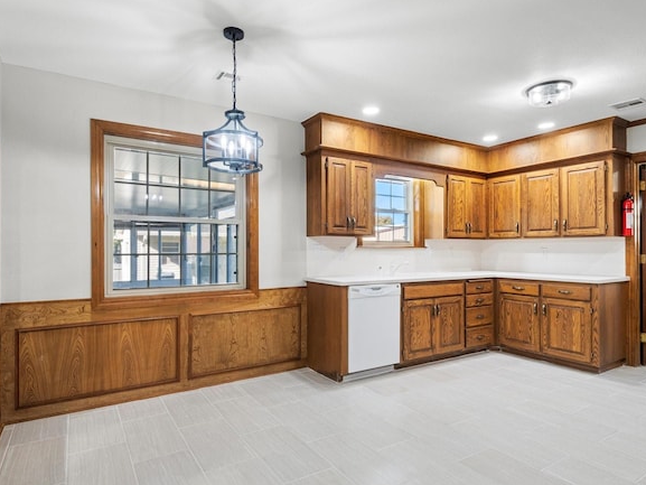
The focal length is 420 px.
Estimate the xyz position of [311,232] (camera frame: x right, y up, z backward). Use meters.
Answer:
(-0.12, 0.10, -4.28)

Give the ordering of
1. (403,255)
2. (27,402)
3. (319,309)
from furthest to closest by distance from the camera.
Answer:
(403,255) > (319,309) > (27,402)

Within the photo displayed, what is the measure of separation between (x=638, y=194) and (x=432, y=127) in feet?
7.33

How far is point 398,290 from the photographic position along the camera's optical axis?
4.17m

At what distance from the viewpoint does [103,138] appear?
3.35 meters

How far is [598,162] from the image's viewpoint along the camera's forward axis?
4347 mm

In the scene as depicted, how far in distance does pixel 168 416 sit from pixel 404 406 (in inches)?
70.8

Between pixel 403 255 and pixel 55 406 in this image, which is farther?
pixel 403 255

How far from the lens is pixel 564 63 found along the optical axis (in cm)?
299

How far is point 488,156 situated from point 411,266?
178 centimetres

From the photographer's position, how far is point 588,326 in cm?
409

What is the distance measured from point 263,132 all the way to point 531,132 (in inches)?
119

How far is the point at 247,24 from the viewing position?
2.45m

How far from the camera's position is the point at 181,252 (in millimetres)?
3819

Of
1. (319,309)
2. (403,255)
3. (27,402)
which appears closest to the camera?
(27,402)

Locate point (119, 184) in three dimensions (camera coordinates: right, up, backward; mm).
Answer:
(-1743, 497, -3544)

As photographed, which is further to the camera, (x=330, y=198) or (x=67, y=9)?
(x=330, y=198)

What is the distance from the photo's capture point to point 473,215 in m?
5.34

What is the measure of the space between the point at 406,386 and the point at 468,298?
1.53 metres

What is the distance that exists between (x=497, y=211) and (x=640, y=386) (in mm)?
2437

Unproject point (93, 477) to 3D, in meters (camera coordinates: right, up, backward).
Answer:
(-1.26, -1.29, -2.27)

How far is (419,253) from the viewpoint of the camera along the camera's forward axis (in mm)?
5253

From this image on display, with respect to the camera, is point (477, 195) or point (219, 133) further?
point (477, 195)
